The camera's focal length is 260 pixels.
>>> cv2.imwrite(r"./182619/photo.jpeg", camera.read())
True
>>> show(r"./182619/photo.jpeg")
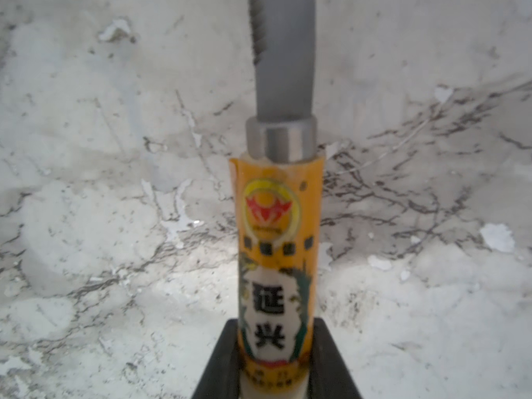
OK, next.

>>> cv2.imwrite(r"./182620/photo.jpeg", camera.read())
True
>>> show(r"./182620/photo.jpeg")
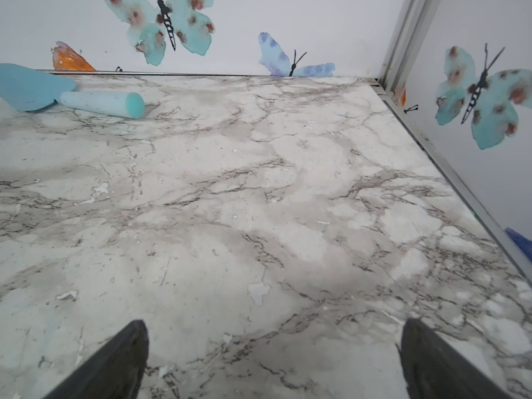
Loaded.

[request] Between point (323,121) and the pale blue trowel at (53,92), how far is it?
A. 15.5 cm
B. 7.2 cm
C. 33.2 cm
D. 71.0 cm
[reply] C
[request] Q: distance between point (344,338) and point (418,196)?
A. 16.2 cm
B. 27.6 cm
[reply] A
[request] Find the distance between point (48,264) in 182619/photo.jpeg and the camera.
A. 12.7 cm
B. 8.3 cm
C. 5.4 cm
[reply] A
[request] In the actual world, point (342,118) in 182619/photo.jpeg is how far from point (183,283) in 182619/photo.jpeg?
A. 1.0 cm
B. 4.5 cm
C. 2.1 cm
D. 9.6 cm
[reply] D
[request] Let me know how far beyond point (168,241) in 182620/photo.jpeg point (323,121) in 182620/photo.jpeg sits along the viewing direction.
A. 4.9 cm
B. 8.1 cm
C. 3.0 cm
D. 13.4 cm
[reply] D
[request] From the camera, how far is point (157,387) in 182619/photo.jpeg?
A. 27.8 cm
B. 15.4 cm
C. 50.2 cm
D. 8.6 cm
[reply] B
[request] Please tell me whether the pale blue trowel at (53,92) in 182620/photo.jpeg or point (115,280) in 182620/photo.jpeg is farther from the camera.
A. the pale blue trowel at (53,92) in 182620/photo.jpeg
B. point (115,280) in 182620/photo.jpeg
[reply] A
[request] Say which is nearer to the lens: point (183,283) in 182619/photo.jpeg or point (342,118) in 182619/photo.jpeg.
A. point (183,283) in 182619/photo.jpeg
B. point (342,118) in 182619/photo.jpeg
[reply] B
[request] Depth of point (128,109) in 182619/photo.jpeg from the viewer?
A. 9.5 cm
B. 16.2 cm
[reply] A
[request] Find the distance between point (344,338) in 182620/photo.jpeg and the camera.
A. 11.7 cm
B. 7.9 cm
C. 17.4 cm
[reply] C
